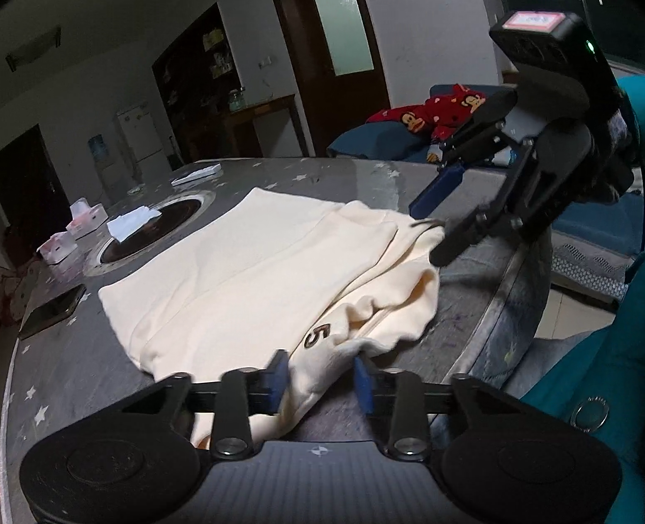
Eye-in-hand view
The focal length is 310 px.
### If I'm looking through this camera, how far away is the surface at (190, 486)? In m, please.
~0.042 m

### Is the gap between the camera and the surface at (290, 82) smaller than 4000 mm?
yes

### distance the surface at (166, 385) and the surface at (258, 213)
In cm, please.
~32.7 cm

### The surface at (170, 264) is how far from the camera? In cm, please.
~34.7 cm

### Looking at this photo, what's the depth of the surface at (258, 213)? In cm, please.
~39.1 cm

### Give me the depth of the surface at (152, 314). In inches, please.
~10.3 in

